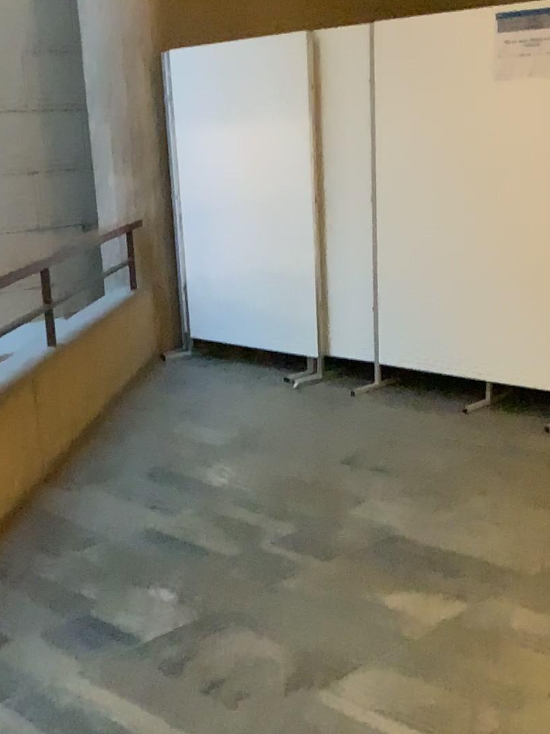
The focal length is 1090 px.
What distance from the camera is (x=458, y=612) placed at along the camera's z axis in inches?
129

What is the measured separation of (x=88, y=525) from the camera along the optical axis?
13.7ft

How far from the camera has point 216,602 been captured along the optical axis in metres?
3.45

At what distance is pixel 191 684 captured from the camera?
2939 mm

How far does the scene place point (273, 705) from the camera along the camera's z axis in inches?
111

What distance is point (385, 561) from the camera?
12.2 ft

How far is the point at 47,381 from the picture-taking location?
4955 millimetres

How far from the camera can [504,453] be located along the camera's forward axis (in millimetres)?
4816

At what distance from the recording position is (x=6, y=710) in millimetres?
2830
